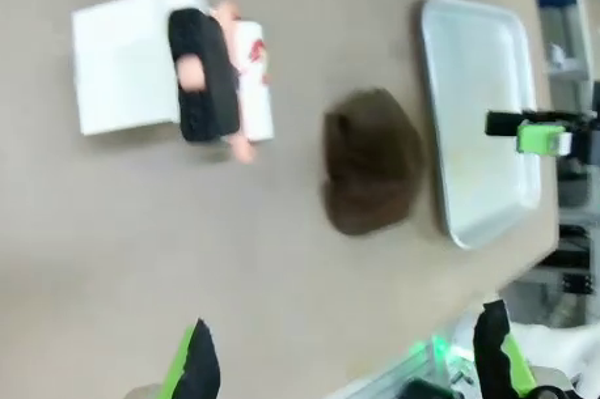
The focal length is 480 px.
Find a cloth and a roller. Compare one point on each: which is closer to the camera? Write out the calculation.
Cloth: at (372, 161), depth ≈ 51.1 cm
Roller: at (206, 76), depth ≈ 26.1 cm
Compare the depths: 26.1 < 51.1
Closer: roller
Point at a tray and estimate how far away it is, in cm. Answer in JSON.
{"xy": [463, 50], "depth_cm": 68.4}
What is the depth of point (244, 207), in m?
0.454
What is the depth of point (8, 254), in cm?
31.9
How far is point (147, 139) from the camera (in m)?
0.395
